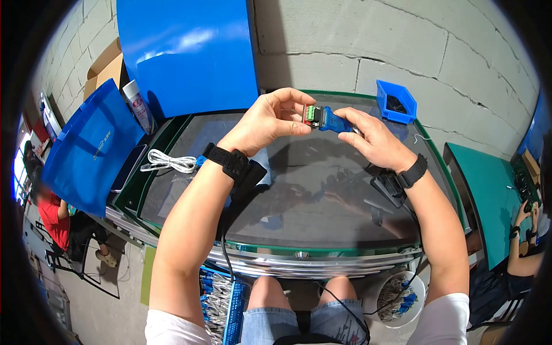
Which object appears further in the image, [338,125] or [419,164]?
[338,125]

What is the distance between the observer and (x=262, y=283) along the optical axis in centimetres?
51.1

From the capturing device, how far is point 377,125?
8.86 inches

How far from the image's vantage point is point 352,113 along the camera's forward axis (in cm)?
23.8

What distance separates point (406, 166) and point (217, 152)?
26.3 centimetres

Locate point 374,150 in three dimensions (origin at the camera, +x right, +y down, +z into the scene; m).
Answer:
(0.128, -0.034, 0.232)

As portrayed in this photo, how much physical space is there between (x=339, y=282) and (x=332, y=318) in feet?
0.429

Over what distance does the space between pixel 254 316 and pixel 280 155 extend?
0.490 m

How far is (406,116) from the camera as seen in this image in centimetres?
38.3

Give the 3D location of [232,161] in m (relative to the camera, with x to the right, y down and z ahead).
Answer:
(-0.068, -0.017, 0.219)

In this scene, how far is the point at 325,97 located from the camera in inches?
19.70

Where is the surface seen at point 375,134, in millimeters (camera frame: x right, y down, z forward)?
(128, -56, 226)

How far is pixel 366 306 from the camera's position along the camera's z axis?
2.120 feet

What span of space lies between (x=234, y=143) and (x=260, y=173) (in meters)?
0.079

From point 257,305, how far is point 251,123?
529mm

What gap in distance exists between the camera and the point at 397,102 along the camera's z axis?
17.08 inches

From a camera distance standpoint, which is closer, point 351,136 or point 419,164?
point 419,164

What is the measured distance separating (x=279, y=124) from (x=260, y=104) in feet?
0.128

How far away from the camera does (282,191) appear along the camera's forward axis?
295 millimetres

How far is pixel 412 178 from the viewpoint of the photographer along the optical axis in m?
0.208
